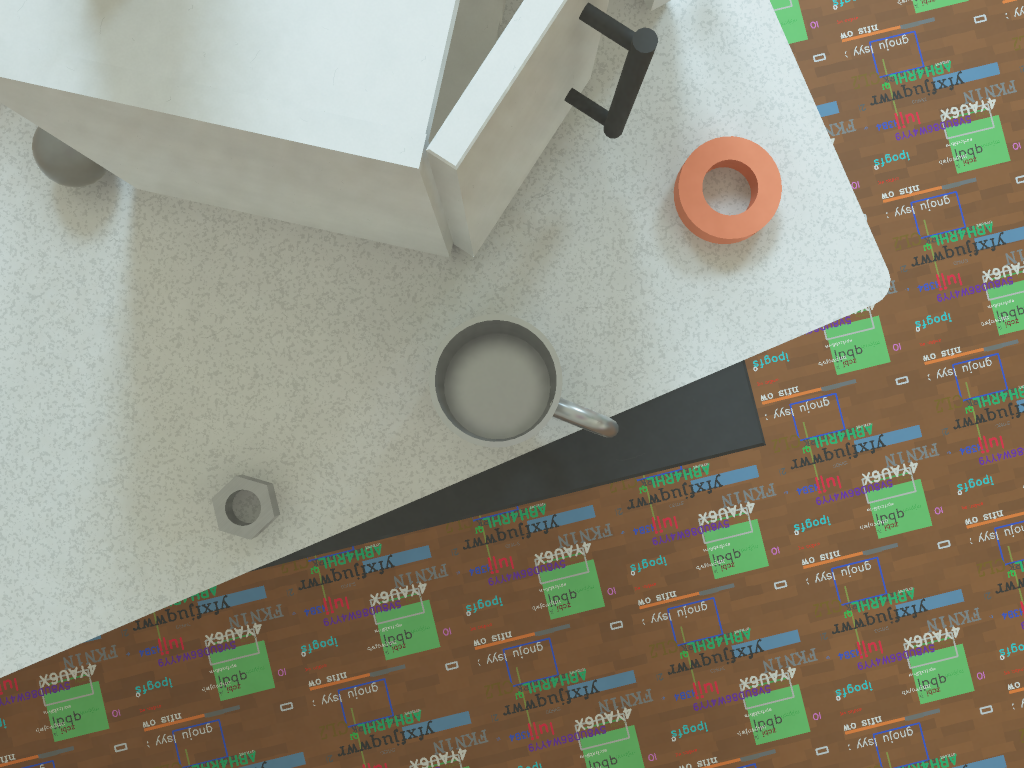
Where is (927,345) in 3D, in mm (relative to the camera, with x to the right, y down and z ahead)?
(501, -46, 1352)

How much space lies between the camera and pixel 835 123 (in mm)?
1360

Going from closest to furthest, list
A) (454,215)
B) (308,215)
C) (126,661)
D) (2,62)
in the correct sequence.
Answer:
(2,62) < (454,215) < (308,215) < (126,661)

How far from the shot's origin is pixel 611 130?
60.0cm

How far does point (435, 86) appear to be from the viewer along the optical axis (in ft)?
1.403

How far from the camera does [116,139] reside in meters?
0.507

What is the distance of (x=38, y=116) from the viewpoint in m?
0.492

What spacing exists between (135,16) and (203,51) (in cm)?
2.9

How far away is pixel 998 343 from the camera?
4.436 ft

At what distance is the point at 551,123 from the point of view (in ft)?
2.016

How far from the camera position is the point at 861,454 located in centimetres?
134.7

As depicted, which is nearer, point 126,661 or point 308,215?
point 308,215

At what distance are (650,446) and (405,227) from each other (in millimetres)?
194

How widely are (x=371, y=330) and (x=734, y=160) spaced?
9.09 inches

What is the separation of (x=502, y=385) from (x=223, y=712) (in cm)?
85.6

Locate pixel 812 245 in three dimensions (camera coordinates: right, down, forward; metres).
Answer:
(0.176, -0.081, 0.657)

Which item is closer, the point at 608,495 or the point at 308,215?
the point at 308,215
